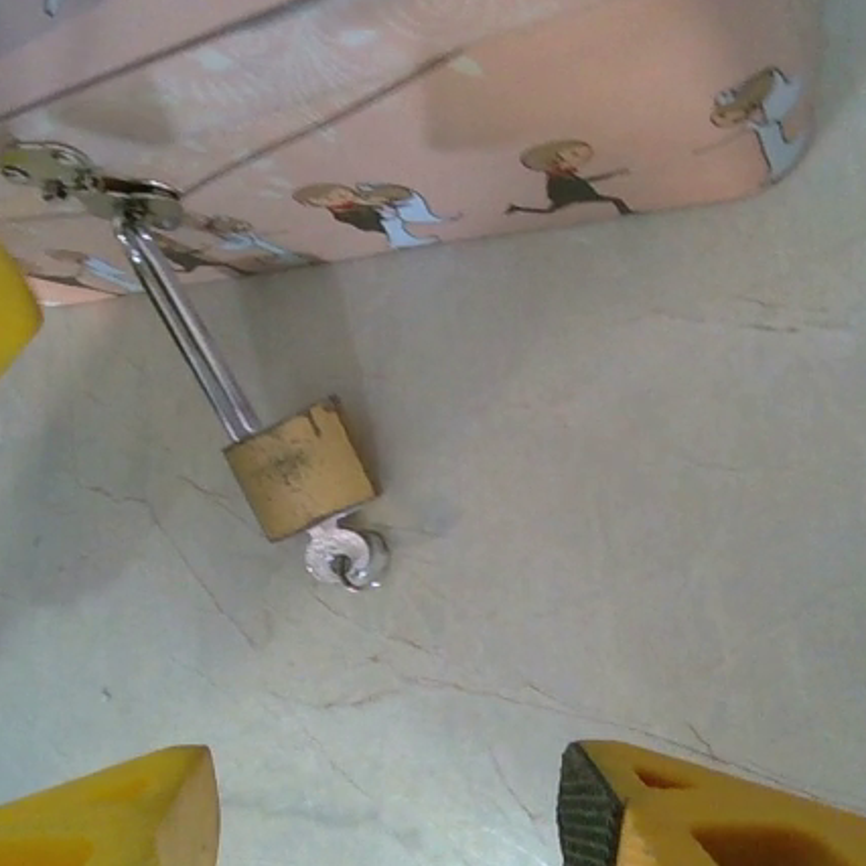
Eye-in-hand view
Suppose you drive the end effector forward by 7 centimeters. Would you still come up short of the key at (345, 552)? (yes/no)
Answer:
yes
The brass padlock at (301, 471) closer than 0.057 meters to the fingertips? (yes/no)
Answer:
no
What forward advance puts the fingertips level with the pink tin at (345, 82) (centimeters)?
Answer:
about 6.7 centimeters
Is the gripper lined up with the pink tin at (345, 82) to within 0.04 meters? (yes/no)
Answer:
no
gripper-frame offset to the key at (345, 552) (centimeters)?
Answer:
left by 0.9 centimeters; down by 2.7 centimeters; forward by 9.9 centimeters
